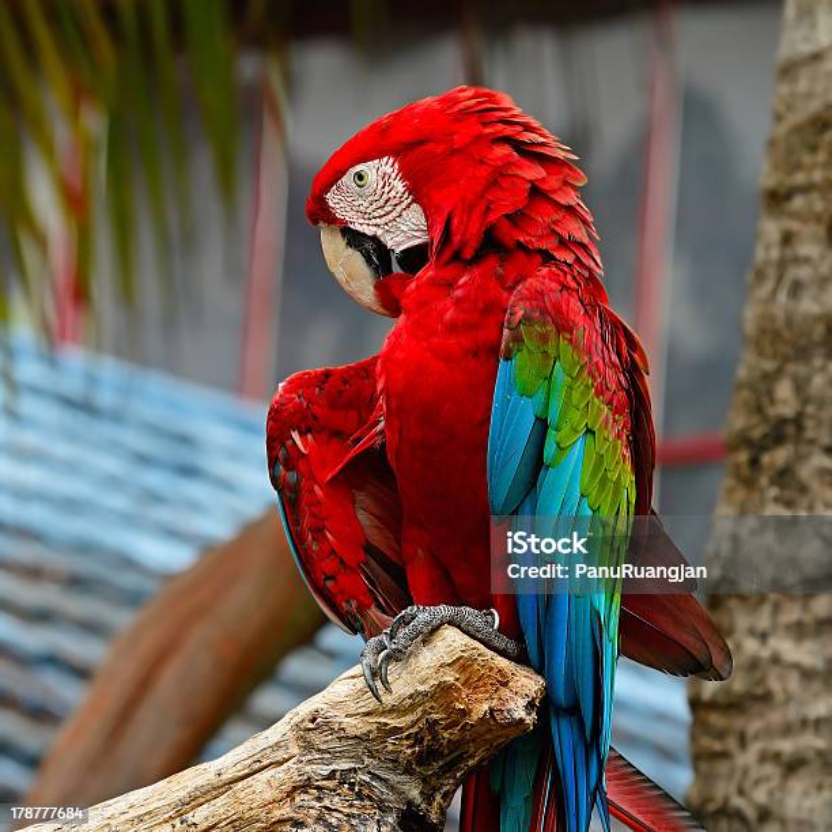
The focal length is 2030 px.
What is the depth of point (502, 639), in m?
1.119
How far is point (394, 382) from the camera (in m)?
1.123
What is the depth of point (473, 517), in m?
1.133
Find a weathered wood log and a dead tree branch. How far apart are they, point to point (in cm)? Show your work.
Weathered wood log: at (181, 668), depth ~ 168.3 cm
Dead tree branch: at (352, 753), depth ~ 112.8 cm
Offset across the image ~ 16.1 cm
Depth offset = 168.3 - 112.8 = 55.5 cm
Total distance = sqrt(offset across the image**2 + depth offset**2) = sqrt(16.1**2 + 55.5**2) = 57.8 cm
